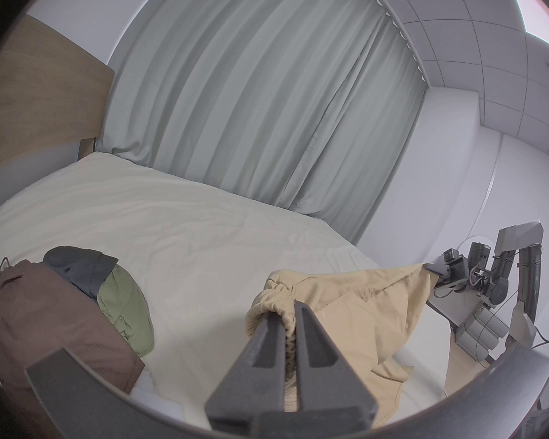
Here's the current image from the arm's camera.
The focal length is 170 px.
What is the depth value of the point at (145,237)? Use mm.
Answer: 385 millimetres
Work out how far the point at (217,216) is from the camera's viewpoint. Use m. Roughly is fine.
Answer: 0.71 metres
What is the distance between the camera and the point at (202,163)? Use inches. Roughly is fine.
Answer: 40 inches
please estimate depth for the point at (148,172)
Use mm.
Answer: 780 millimetres
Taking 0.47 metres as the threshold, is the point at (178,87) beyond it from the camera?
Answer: yes
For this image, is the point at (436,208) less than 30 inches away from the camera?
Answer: no
